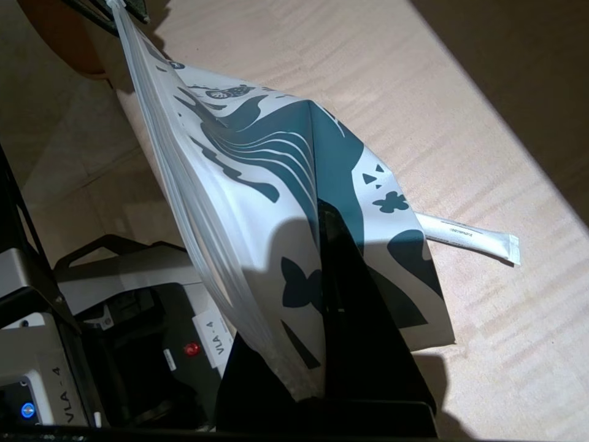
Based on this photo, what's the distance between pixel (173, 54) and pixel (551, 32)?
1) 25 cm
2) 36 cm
1)

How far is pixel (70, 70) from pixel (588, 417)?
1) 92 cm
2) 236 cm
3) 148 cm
3)

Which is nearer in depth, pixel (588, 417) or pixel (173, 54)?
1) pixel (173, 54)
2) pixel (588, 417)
2)

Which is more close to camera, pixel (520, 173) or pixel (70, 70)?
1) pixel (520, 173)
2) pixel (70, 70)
1)

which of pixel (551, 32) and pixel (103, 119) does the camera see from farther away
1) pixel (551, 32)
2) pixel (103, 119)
2)

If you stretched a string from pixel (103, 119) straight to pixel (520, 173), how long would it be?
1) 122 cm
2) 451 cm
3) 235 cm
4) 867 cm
1)

